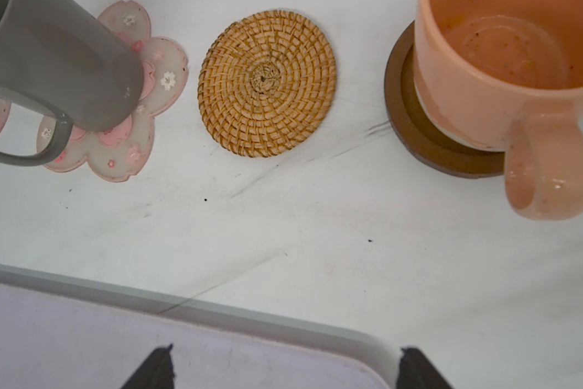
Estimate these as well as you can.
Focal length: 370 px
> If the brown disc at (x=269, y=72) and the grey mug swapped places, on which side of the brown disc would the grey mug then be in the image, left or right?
Right
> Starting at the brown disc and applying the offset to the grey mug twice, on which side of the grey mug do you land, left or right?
Left
